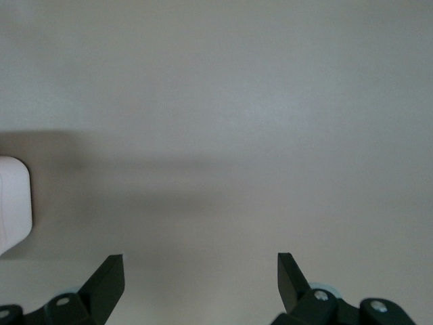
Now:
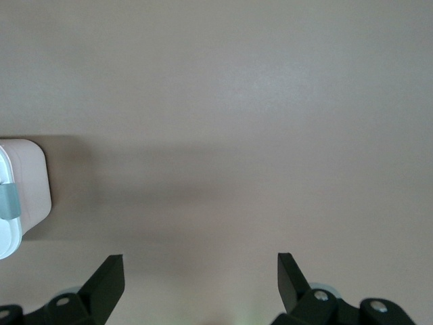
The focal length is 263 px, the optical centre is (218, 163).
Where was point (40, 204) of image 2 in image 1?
[19, 224]
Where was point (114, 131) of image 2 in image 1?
[103, 151]
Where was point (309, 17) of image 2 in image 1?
[301, 51]
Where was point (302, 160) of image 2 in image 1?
[291, 189]
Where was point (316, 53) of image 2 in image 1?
[307, 85]
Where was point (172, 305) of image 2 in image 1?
out of view
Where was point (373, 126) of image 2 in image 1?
[362, 158]
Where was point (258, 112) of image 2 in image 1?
[249, 139]
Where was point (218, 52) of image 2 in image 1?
[211, 79]
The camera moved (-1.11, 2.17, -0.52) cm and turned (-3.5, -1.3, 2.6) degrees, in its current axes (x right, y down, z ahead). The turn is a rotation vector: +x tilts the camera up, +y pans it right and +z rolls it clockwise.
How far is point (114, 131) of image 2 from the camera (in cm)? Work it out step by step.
In image 1: (103, 151)
Lens distortion: small
With the camera's turn undone = (103, 151) rotated by (3.5, 1.3, -2.6) degrees = (109, 140)
Disparity in y = 140 - 131 = 9 px, too small to triangulate
Estimated depth: about 58.7 cm
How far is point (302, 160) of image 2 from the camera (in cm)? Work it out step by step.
In image 1: (291, 189)
Lens distortion: small
With the camera's turn undone = (291, 189) rotated by (3.5, 1.3, -2.6) degrees = (298, 170)
Disparity in y = 170 - 160 = 10 px
Pixels from centre = 170 - 163 = 7 px
Depth = (focal length * move down - pixels from centre * move ahead) / disparity = (263 * 2.17 - 7 * (-0.52)) / 10 = (570.71 - (-3.64)) / 10 = 574.35 / 10 = 57.4 cm
